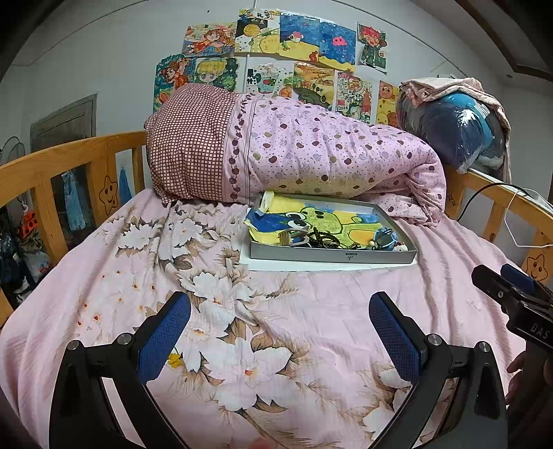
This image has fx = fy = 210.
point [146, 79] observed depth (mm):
819
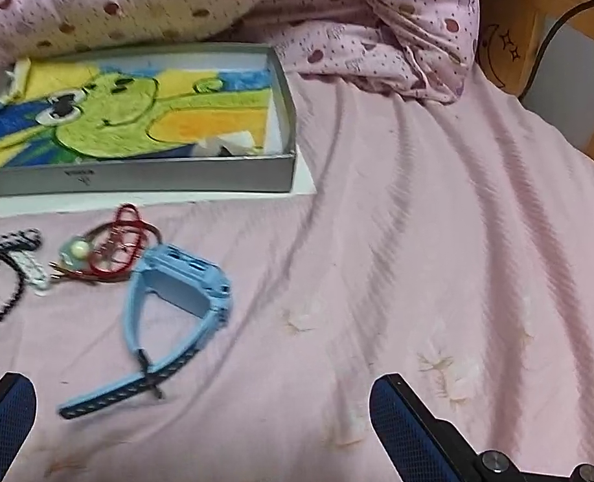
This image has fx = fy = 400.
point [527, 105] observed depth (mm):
435
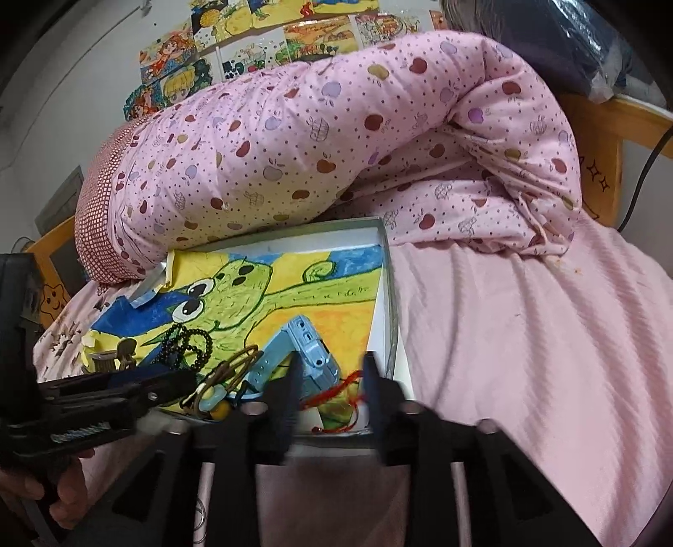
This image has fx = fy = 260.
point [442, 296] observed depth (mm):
212
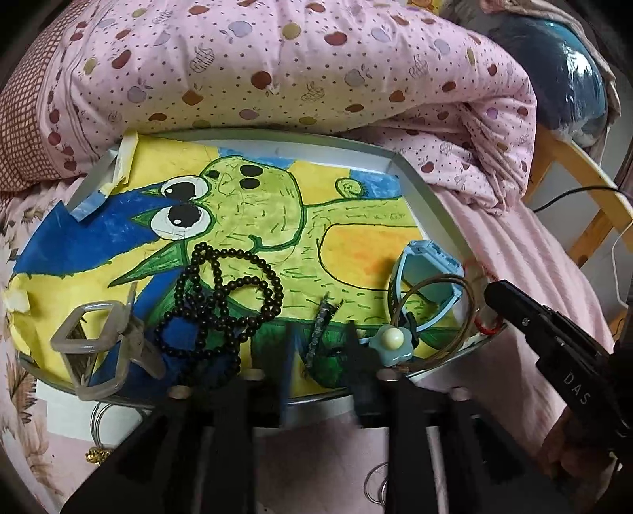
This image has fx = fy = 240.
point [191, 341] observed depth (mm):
122
